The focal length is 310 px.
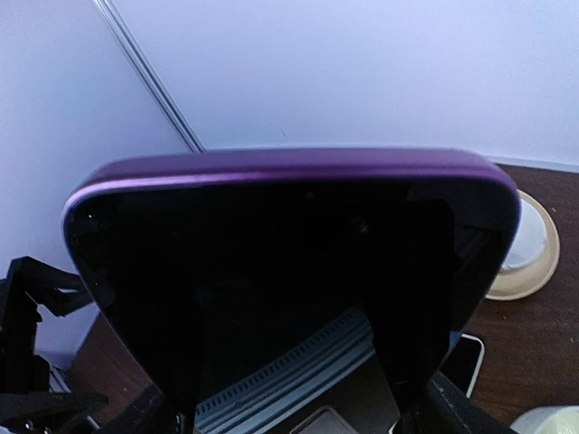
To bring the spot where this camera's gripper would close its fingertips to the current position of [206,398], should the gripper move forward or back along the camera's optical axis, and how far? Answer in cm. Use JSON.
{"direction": "back", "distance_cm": 2.4}

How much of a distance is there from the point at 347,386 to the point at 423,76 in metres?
0.516

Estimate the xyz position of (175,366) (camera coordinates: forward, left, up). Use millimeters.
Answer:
(58, 26, -33)

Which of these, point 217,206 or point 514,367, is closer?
point 217,206

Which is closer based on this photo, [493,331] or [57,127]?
[493,331]

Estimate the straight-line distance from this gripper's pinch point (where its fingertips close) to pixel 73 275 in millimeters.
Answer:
202

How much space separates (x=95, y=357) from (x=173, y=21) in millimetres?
744

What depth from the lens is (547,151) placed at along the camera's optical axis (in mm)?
428

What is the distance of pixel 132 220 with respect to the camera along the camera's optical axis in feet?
0.130

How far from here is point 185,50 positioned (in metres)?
0.607

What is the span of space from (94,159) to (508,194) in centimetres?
76.9

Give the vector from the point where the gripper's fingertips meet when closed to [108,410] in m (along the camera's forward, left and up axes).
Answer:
(0.319, 0.343, -0.305)

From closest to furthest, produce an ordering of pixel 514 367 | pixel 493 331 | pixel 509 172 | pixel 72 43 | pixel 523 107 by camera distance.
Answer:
pixel 514 367 → pixel 493 331 → pixel 523 107 → pixel 509 172 → pixel 72 43

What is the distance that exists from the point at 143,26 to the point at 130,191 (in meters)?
0.789

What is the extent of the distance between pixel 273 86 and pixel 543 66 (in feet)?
1.688

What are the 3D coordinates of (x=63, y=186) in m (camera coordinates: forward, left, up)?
(0.544, 0.508, 0.063)

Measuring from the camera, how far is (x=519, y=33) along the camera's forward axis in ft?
1.040

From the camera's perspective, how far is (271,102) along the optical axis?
639 mm

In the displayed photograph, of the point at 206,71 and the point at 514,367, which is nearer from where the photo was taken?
the point at 514,367

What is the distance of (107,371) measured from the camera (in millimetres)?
470

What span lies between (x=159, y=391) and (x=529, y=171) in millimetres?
614

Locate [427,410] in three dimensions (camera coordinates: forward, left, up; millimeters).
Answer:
(64, -35, -51)

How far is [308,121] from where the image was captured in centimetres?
64.3

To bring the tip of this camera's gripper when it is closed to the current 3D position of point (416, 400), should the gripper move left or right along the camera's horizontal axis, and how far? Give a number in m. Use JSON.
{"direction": "right", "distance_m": 0.033}

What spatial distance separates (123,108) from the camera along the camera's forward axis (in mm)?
660

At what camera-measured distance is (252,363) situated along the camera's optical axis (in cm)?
6.1

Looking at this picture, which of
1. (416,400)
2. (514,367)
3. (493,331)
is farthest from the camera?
(493,331)
